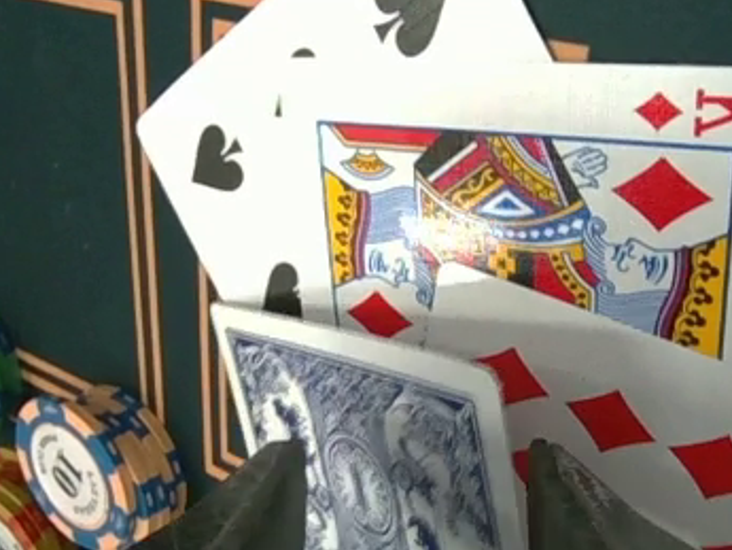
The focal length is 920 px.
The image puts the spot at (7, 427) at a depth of 262 mm.
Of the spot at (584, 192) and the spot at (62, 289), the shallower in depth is the spot at (584, 192).
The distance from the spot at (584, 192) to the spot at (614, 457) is 44 mm.
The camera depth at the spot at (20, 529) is 243 mm.
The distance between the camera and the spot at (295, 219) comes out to 174 mm.
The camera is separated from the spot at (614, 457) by 147 mm.
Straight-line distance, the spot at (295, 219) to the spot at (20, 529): 130 mm.
